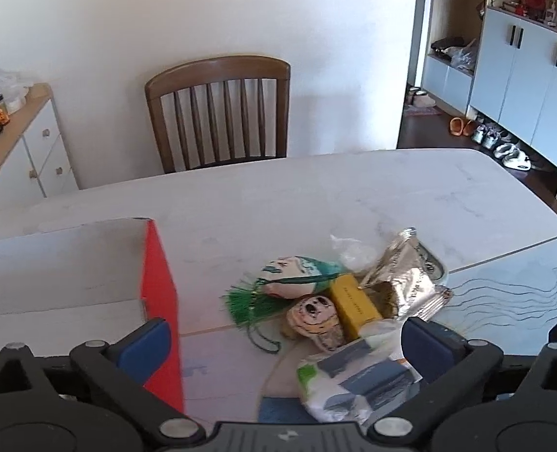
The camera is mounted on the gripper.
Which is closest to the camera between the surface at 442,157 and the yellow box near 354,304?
yellow box near 354,304
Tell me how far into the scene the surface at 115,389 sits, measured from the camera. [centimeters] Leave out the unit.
7.1
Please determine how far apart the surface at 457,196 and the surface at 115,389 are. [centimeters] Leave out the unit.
56.8
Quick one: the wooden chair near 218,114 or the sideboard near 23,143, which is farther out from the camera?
wooden chair
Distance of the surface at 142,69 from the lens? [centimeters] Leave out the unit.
102.9
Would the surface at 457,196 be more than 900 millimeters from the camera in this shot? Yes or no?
no
